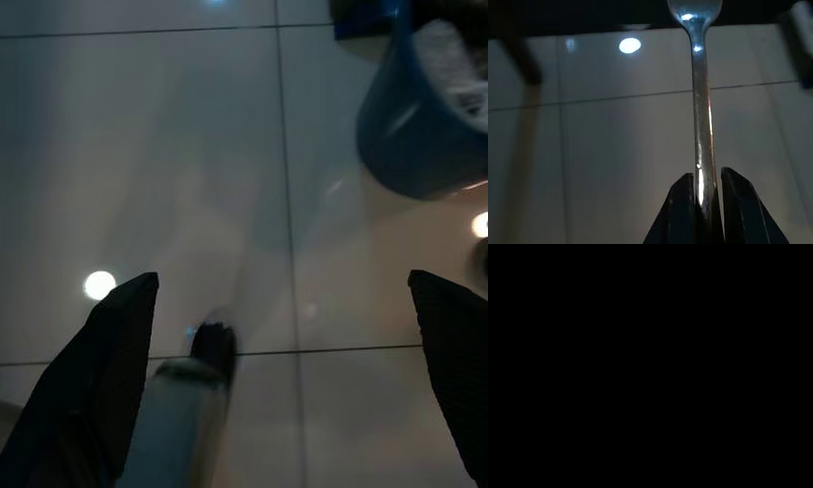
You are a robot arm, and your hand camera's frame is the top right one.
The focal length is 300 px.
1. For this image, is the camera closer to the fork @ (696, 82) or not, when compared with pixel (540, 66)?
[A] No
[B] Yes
B
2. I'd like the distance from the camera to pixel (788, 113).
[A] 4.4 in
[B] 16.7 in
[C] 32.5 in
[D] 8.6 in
C
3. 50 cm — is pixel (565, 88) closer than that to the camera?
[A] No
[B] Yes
A
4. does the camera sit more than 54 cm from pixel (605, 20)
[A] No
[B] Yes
B
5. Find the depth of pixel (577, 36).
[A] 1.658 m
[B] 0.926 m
B
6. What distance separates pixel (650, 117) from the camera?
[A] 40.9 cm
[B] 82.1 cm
B
